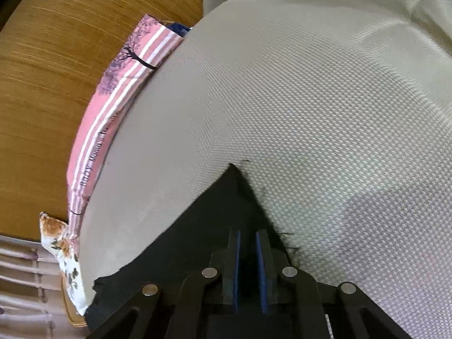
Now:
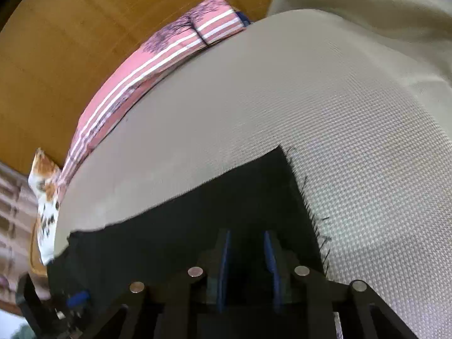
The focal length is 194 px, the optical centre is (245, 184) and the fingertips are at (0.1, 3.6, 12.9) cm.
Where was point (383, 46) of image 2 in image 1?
[327, 8]
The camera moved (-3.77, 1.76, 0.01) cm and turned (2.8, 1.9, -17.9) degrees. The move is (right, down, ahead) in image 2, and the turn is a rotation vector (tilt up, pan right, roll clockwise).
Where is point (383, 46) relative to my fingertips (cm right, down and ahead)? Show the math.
Same point in image 1: (327, 8)
Lens distortion: too large to triangulate
Depth by eye ≈ 14.7 cm
Right of the camera ≈ 17.2 cm
Down from the camera ≈ -17.2 cm
Offset = (right, down, depth) - fingertips = (17.2, -17.2, 14.7) - (0.1, 3.6, 12.9) = (17.1, -20.8, 1.8) cm
Would closing now pinch that exact spot? no
